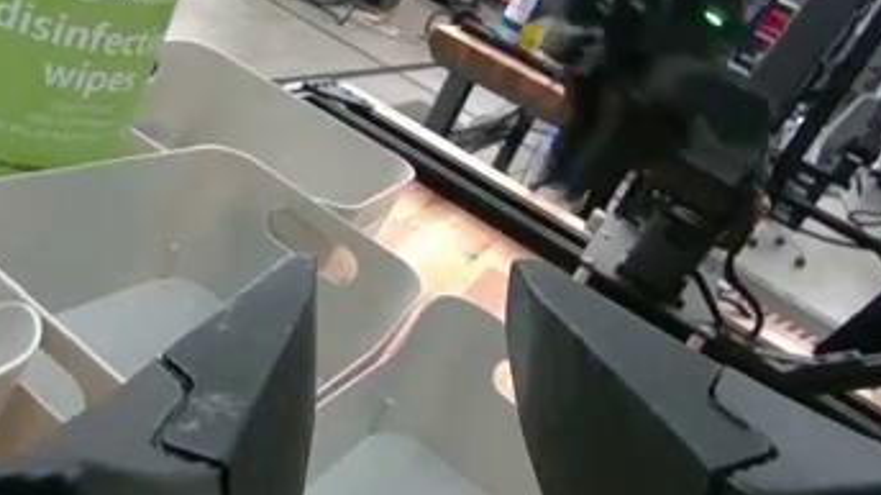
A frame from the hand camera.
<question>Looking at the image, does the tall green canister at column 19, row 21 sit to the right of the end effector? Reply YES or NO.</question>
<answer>NO</answer>
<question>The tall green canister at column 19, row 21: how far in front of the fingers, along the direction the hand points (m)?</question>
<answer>about 0.213 metres</answer>
